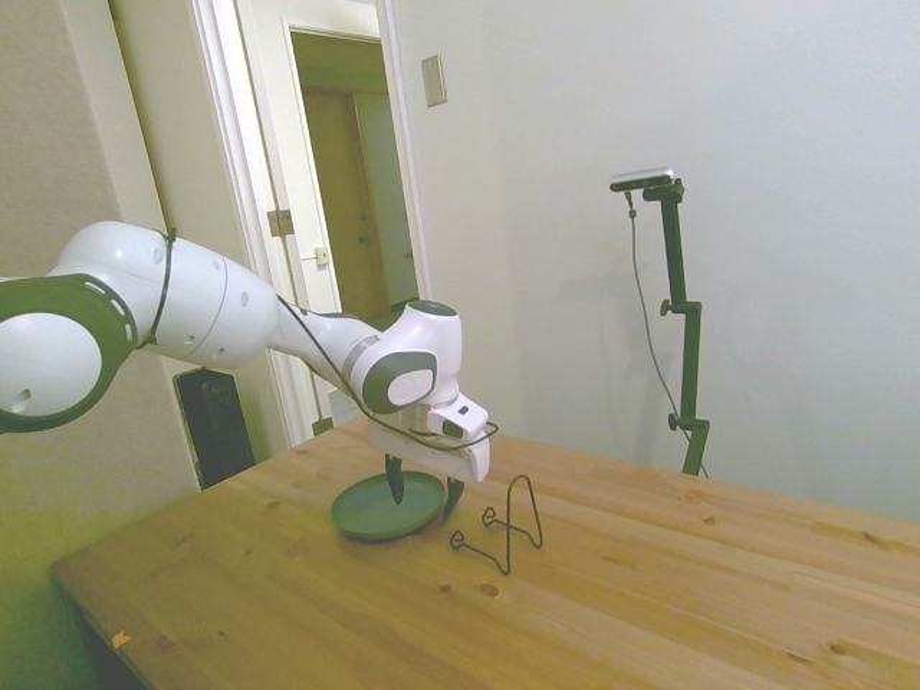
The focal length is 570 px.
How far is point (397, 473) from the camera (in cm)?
89.2
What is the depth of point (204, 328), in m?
0.505
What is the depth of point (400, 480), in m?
0.901
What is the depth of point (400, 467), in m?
0.890
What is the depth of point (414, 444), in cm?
84.6
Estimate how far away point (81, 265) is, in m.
0.447
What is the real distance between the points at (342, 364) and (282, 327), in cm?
8.7
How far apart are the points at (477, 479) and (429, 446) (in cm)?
8.6
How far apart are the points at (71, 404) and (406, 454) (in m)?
0.523
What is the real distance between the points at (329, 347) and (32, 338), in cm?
39.7
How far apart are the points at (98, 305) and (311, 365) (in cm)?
37.0
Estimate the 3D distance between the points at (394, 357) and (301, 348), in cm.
13.1
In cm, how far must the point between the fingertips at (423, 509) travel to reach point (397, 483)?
6.0
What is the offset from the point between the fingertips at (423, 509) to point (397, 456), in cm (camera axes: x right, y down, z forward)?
-3.8, -9.1, -2.9
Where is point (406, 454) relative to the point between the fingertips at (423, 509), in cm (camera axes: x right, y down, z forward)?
-2.3, -9.7, -4.8
